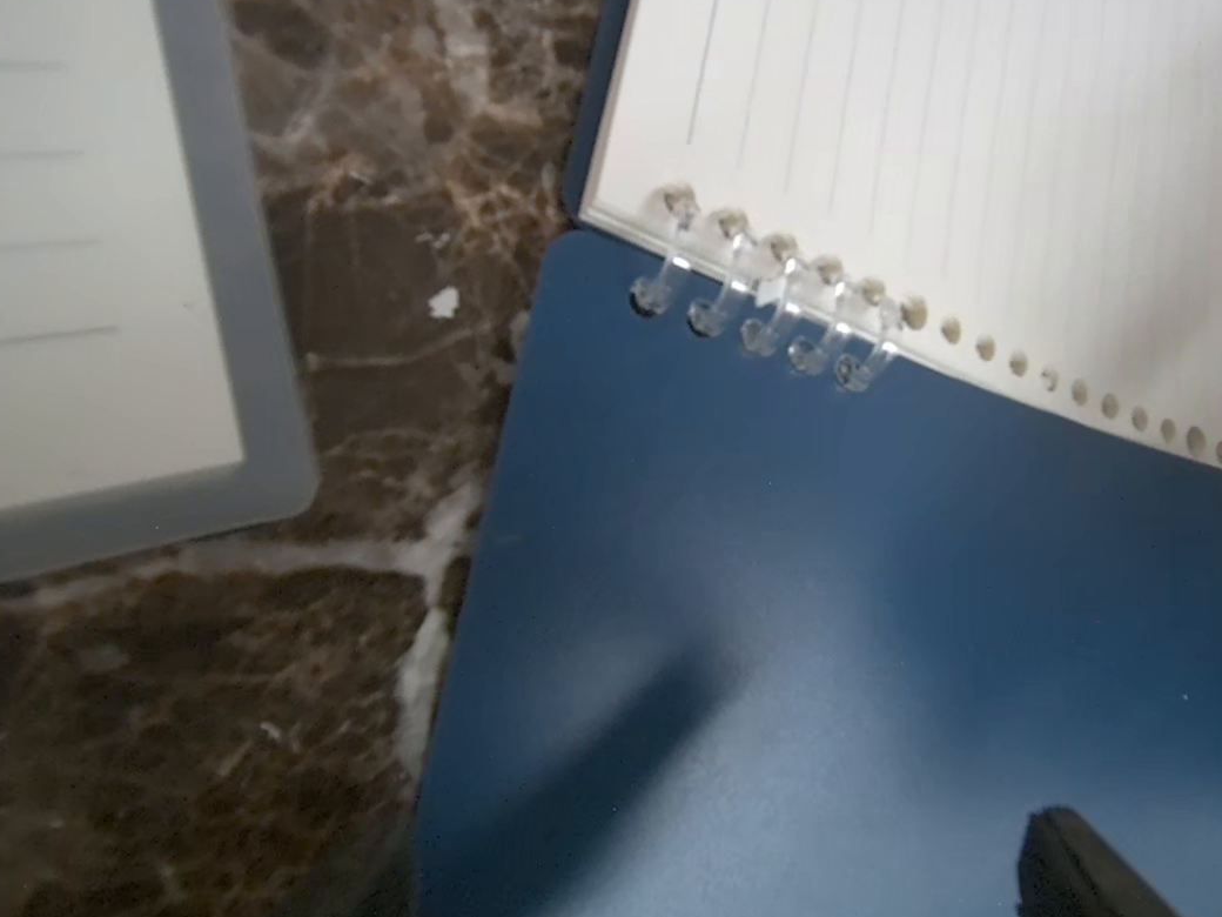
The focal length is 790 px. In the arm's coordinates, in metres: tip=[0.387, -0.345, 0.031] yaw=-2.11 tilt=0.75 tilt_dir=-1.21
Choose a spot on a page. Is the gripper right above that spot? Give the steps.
Page: pixel (978, 47)
Where the gripper would land: (646, 798)
Offset right in the image: about 0.069 m
Offset up in the image: about 0.120 m
Image right, in the arm's axes = (cos(yaw), sin(yaw)) = (cos(-2.11), sin(-2.11)) = (-0.513, -0.858)
Image up, in the arm's axes = (-sin(yaw), cos(yaw)) = (0.858, -0.513)
Move = offset right * image right + offset up * image up = 0.069 * (-0.513, -0.858) + 0.120 * (0.858, -0.513) = (0.068, -0.121) m
Goal = tip + move = (0.387, -0.345) + (0.068, -0.121) = (0.455, -0.466) m
Length of the move = sqrt(0.068^2 + (-0.121)^2) = 0.139 m
Lined up (within 0.02 m)? 0.139 >= 0.02, so no
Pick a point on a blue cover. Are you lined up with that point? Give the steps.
Blue cover: pixel (837, 626)
Where the gripper would land: (646, 798)
Offset right in the image: about 0.034 m
Offset up in the image: about 0.019 m
Image right, in the arm's axes = (cos(yaw), sin(yaw)) = (cos(-2.11), sin(-2.11)) = (-0.513, -0.858)
Image up, in the arm's axes = (-sin(yaw), cos(yaw)) = (0.858, -0.513)
Move = offset right * image right + offset up * image up = 0.034 * (-0.513, -0.858) + 0.019 * (0.858, -0.513) = (-0.001, -0.039) m
Goal = tip + move = (0.387, -0.345) + (-0.001, -0.039) = (0.386, -0.384) m
Length of the move = sqrt((-0.001)^2 + (-0.039)^2) = 0.039 m
Lined up (within 0.02 m)? 0.039 >= 0.02, so no
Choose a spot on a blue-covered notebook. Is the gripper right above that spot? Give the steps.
Blue-covered notebook: pixel (931, 551)
Where the gripper would land: (646, 798)
Offset right in the image: about 0.054 m
Offset up in the image: about 0.030 m
Image right, in the arm's axes = (cos(yaw), sin(yaw)) = (cos(-2.11), sin(-2.11)) = (-0.513, -0.858)
Image up, in the arm's axes = (-sin(yaw), cos(yaw)) = (0.858, -0.513)
Move = offset right * image right + offset up * image up = 0.054 * (-0.513, -0.858) + 0.030 * (0.858, -0.513) = (-0.002, -0.062) m
Goal = tip + move = (0.387, -0.345) + (-0.002, -0.062) = (0.385, -0.407) m
Length of the move = sqrt((-0.002)^2 + (-0.062)^2) = 0.062 m
Lined up (within 0.02 m)? 0.062 >= 0.02, so no
